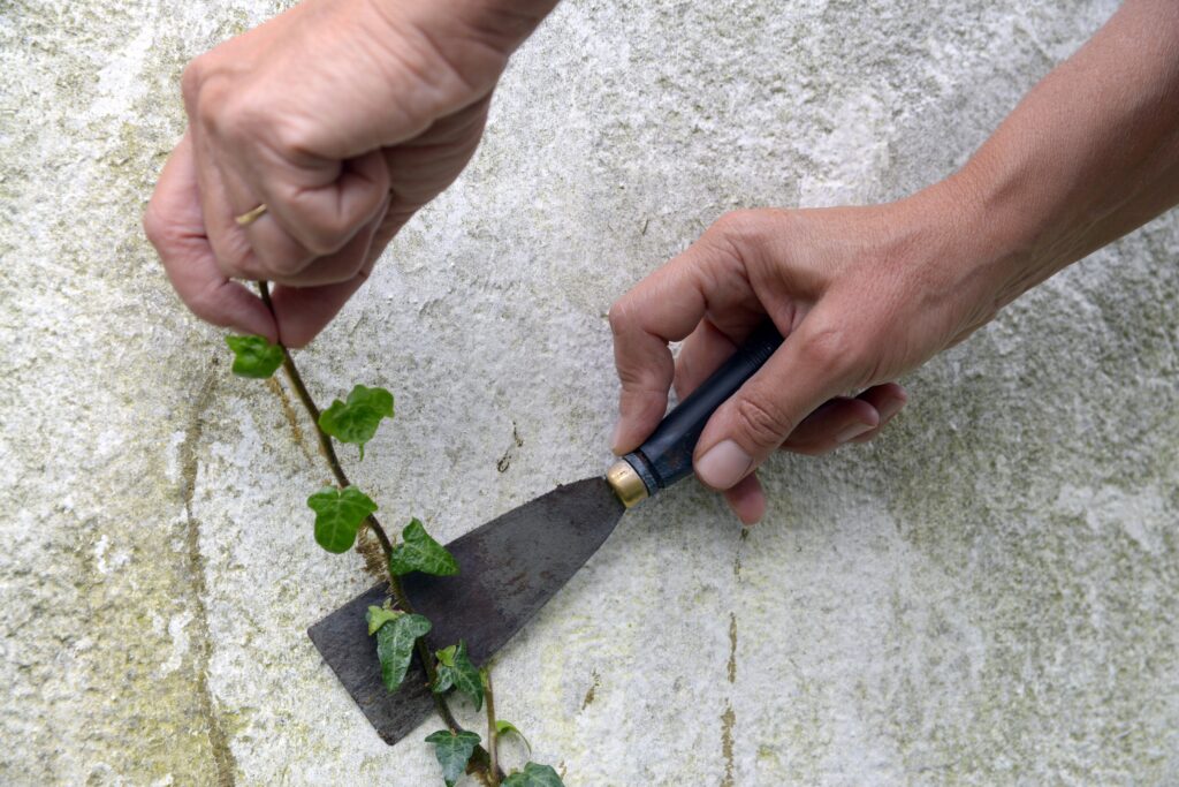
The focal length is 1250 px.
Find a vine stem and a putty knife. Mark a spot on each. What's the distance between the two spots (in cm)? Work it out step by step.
Vine stem: pixel (371, 522), depth: about 44.4 cm
Putty knife: pixel (524, 554), depth: about 46.7 cm
Gap in the image plane: about 5.5 cm
Depth gap = 46.7 - 44.4 = 2.3 cm
Distance = sqrt(gap in the image plane^2 + depth gap^2) = sqrt(5.5^2 + 2.3^2) = 6.0 cm
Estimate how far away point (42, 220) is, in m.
0.455
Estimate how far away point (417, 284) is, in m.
0.487
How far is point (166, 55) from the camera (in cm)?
47.5
